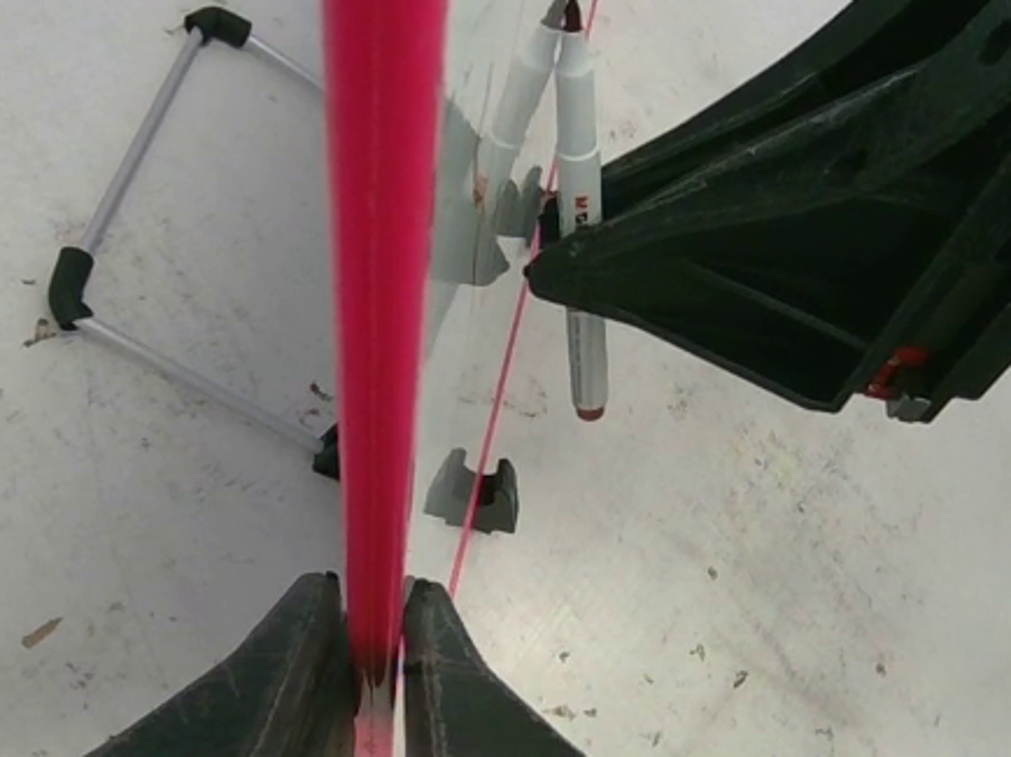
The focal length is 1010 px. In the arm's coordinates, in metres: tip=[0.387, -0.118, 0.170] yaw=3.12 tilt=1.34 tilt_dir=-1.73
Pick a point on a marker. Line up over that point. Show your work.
Marker: at (576, 59)
Spot straight below the gripper: (92, 748)
Gap right in the picture ≈ 0.040 m
Gap up in the picture ≈ 0.123 m
Picture right, in the arm's axes = (cos(yaw), sin(yaw)) = (cos(3.12), sin(3.12)) = (-1.000, 0.022)
Picture up, in the arm's axes = (-sin(yaw), cos(yaw)) = (-0.022, -1.000)
Move = gap right × picture right + gap up × picture up = 0.040 × (-1.000, 0.022) + 0.123 × (-0.022, -1.000) = (-0.043, -0.122) m
Target = tip + move = (0.387, -0.118) + (-0.043, -0.122) = (0.344, -0.240) m
Distance to move = √((-0.043)² + (-0.122)²) = 0.129 m
Lined up before the move (within 0.02 m)? 0.129 ≥ 0.02, so no
